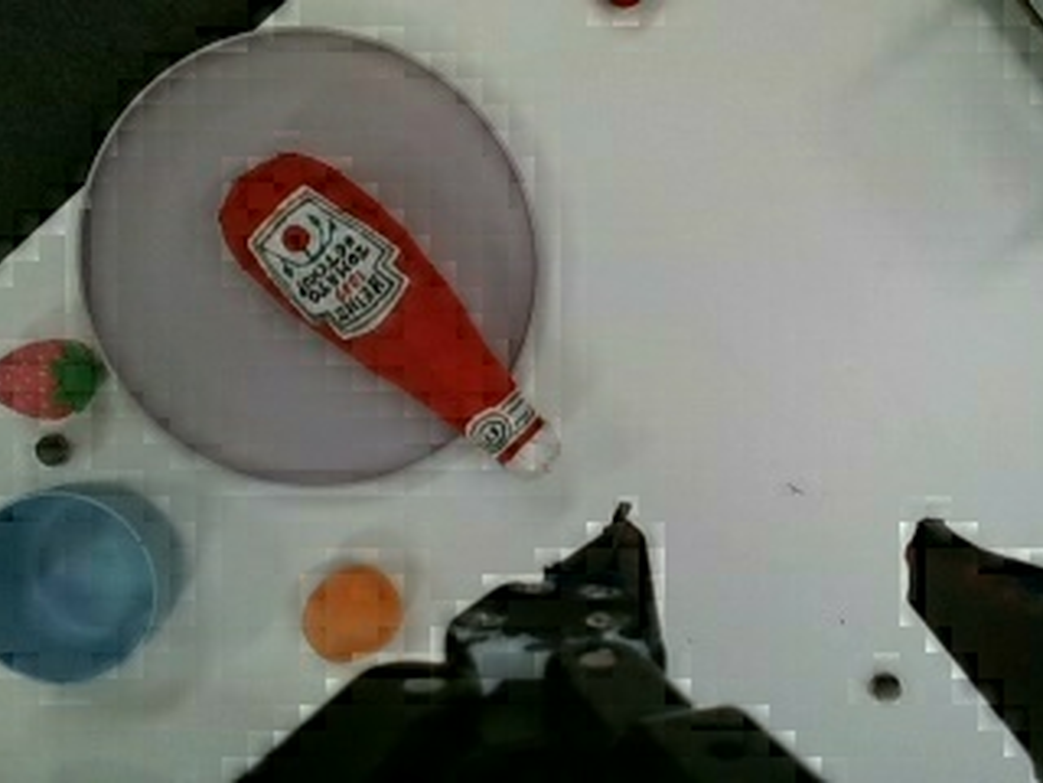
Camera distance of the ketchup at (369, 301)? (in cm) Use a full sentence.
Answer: The distance between the lens and the ketchup at (369, 301) is 48.7 centimetres.
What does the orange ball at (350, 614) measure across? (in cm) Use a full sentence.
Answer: The real width of the orange ball at (350, 614) is roughly 5.1 centimetres.
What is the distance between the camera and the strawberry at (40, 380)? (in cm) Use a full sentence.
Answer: The depth of the strawberry at (40, 380) is 50.9 centimetres.
